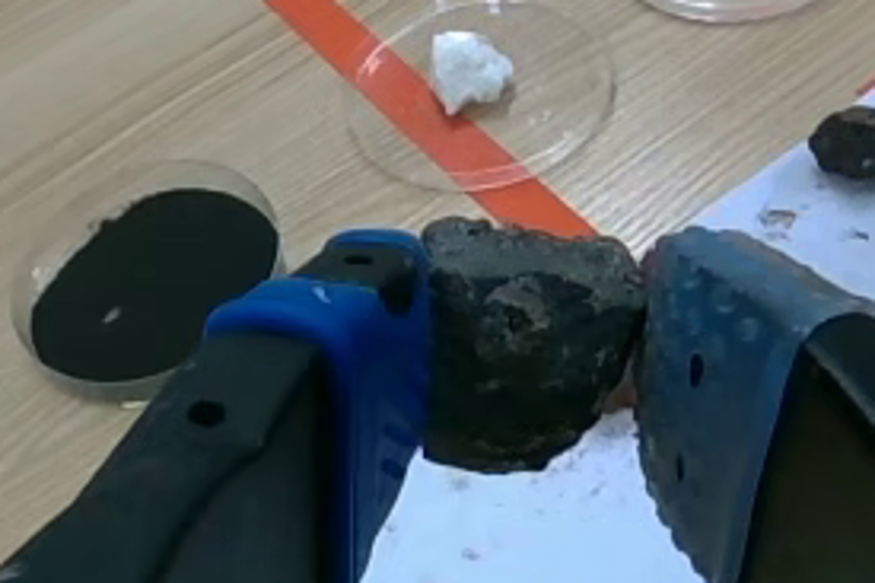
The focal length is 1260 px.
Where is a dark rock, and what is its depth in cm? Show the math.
Pixel: (532, 313)
Opposite edges: (534, 232), (537, 465)
Size in the image = sqrt((537 - 534)^2 + (465 - 232)^2) = 233 px
Actual size: about 2.8 cm
Depth = focal length * actual size / size in the image = 1260 * 2.8 / 233 = 15.1 cm
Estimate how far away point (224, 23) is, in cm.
47.3
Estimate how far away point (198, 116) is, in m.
0.44
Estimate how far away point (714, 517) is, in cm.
13.1
